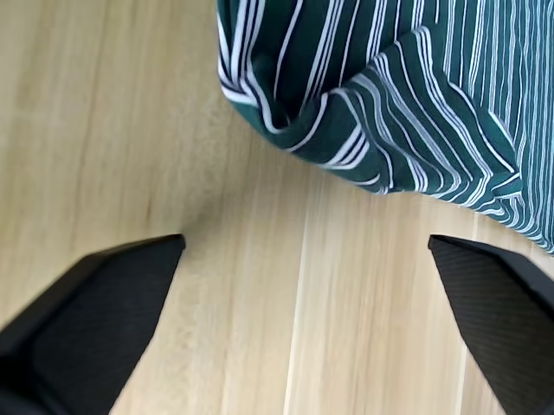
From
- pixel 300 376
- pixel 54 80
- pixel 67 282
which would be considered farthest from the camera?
pixel 300 376

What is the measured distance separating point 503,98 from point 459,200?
3.46 inches

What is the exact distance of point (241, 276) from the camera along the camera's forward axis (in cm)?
12.5

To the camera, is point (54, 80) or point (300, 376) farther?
point (300, 376)

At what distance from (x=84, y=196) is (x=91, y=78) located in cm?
4.2

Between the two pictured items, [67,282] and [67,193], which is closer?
[67,282]

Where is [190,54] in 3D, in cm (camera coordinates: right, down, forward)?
(-3.8, -6.9, 10.9)

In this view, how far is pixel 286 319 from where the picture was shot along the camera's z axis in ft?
0.45

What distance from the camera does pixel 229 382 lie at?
123 mm

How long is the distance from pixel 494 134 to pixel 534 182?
0.252 ft

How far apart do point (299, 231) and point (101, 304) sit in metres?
0.09

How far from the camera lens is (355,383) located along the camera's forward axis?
0.540 ft

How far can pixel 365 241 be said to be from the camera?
0.537ft

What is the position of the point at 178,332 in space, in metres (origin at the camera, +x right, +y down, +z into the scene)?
(-0.044, 0.047, 0.111)

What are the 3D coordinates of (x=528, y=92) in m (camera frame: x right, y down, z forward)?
(0.205, -0.106, 0.214)

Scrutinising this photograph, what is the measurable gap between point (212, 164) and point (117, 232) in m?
0.05

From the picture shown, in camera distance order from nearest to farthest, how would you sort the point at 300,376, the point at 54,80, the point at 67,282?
1. the point at 67,282
2. the point at 54,80
3. the point at 300,376

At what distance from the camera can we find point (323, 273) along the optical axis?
14.9cm

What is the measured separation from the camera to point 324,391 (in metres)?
0.15

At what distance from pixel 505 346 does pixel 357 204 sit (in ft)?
0.34

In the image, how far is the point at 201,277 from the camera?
4.53 inches

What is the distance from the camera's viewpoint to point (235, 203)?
122 mm
